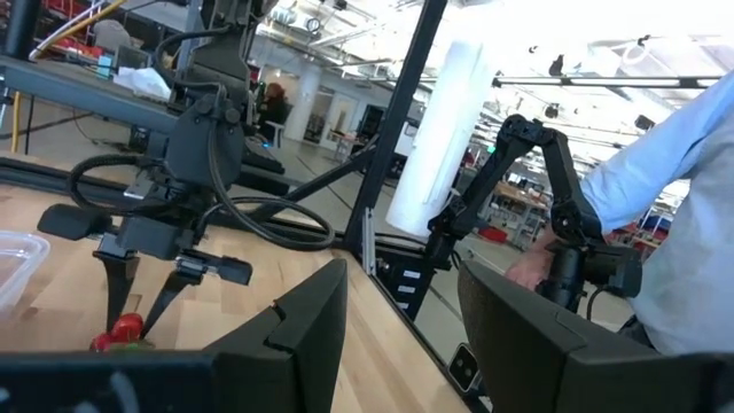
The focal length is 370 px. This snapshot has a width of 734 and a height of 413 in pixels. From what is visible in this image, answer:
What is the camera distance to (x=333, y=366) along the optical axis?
8.5 centimetres

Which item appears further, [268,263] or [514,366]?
[268,263]

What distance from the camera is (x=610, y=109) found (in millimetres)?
4339

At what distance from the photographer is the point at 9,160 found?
0.607m

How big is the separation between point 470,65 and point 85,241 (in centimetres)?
343.2

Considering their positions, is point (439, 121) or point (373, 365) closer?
point (373, 365)

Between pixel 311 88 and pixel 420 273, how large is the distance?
13.057ft

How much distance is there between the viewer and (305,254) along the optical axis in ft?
2.264

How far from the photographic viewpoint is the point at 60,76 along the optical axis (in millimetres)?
874

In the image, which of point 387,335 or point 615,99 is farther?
point 615,99

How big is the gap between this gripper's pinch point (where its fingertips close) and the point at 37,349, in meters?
0.356

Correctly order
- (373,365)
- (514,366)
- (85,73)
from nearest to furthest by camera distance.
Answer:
(514,366) → (373,365) → (85,73)

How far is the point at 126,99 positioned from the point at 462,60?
3066mm

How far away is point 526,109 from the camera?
4681mm

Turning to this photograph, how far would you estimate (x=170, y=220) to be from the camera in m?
0.305

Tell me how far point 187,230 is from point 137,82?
0.994 m

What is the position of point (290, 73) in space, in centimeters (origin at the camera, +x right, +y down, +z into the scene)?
(-99.4, -170.9, 462.6)

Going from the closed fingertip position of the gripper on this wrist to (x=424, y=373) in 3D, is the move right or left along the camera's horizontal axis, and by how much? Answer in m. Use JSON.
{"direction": "right", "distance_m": 0.059}

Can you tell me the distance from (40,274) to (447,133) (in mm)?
3406

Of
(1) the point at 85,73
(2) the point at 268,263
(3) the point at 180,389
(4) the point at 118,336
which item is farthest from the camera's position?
(1) the point at 85,73

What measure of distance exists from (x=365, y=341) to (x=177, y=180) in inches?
12.46

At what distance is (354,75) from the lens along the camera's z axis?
15.065ft

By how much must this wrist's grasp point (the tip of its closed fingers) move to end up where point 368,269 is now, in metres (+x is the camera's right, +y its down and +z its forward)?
(-0.013, 0.095, 0.620)

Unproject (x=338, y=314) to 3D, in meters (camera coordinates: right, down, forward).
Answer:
(-0.007, 0.025, 0.088)

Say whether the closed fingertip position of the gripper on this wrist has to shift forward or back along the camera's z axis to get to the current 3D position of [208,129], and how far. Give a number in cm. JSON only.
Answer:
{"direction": "forward", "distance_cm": 17.3}

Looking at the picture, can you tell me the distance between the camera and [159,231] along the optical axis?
28.6 centimetres

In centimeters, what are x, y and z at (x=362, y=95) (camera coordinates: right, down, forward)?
(-9.1, -143.1, 461.8)
